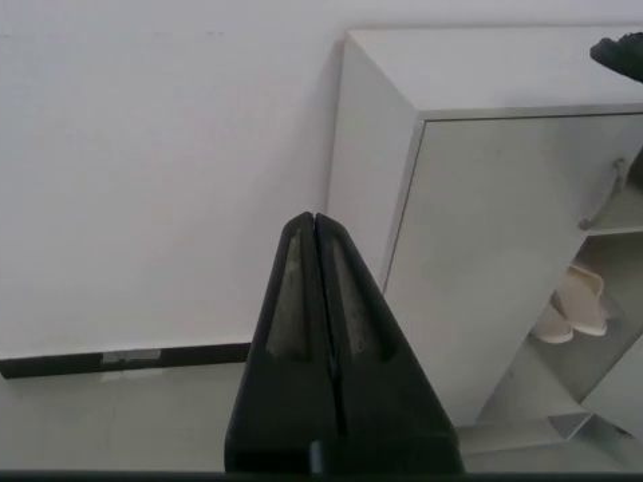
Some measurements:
Judging by eye, point (180,441) is 83.3 centimeters from the camera.
Judging by eye, point (22,109) is 55.7 centimeters from the camera.
Checking point (205,82) against point (378,94), the one with less depth is point (378,94).
The depth of point (488,237) is 52.9 centimeters.
